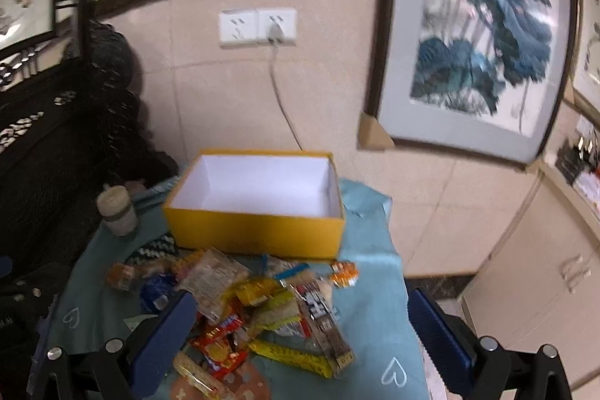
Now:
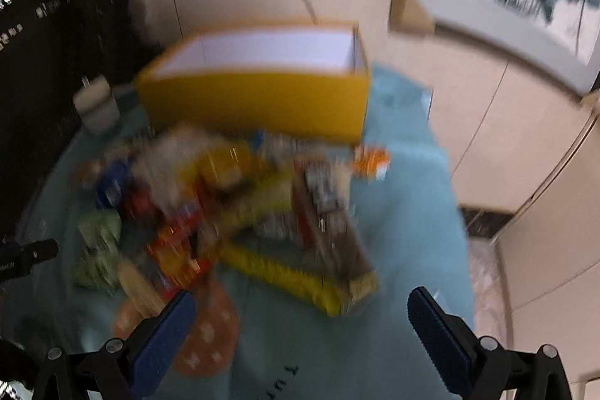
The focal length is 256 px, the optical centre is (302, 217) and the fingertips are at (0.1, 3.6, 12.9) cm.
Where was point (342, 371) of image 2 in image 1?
out of view
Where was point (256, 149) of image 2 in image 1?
[264, 269]
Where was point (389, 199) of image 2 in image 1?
[358, 298]
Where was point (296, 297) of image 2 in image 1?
[304, 369]
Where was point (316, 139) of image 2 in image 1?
[305, 260]
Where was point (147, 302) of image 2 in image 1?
[201, 378]
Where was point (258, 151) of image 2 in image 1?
[266, 271]
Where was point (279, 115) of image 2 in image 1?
[278, 244]
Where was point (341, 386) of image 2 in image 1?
out of view
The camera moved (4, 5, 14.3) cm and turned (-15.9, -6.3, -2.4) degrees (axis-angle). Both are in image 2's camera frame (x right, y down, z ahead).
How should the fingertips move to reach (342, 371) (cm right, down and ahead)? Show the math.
Match in image 1: out of view, so can't triangulate
Depth ≈ 19.3 cm
Right of the camera ≈ 3.5 cm
Down from the camera ≈ 13.5 cm
Offset = (right, down, depth) − fingertips = (3.5, 13.5, 19.3) − (0.1, 3.6, 12.9) = (3.4, 9.9, 6.4) cm
Would the fingertips close on that exact spot? no
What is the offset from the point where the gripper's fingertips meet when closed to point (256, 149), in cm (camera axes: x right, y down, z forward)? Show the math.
Match in image 1: (264, 269)
Lens distortion: too large to triangulate
Depth ≈ 32.0 cm
Right of the camera ≈ -6.0 cm
Down from the camera ≈ -8.9 cm
Offset = (right, down, depth) − fingertips = (-6.0, -8.9, 32.0) − (0.1, 3.6, 12.9) = (-6.1, -12.5, 19.1) cm
Would the fingertips close on that exact spot? no
